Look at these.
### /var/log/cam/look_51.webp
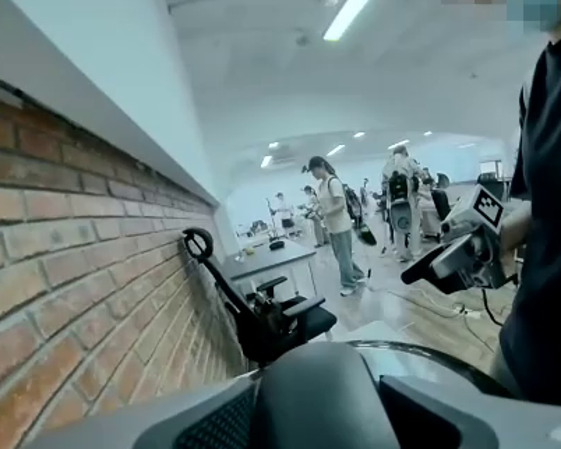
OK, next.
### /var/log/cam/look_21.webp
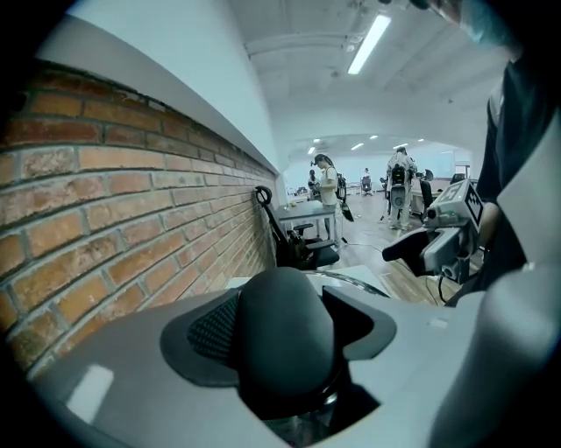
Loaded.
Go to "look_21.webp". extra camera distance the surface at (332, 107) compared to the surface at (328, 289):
2.03 meters
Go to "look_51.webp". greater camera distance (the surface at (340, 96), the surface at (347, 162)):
the surface at (347, 162)
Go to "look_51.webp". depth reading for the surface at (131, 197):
0.66 meters
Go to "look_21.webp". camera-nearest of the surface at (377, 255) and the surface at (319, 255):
the surface at (319, 255)
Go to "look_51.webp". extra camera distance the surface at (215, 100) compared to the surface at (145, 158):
2.00 meters
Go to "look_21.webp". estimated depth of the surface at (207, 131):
0.51 meters
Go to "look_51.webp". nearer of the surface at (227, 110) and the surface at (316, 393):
the surface at (316, 393)
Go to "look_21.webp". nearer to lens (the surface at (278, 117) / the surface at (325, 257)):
the surface at (325, 257)
